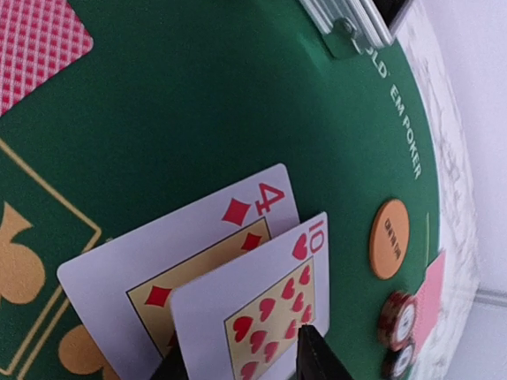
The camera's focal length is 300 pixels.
If objects were handed over in order from the top of the image to the bottom, which of the card deck at (x=120, y=284) or the red-backed card at (x=27, y=34) would be handed over last?

the card deck

Mirror the photo across its vertical centre line. From the red-backed card at (x=27, y=34), which way is the card deck at (x=120, y=284) now, left or right?

left

Suppose this picture is shown in a mirrored, selfie-style preview. Does the card deck at (x=120, y=284) appear on the right or left side of the red-backed card at (x=27, y=34)?

left

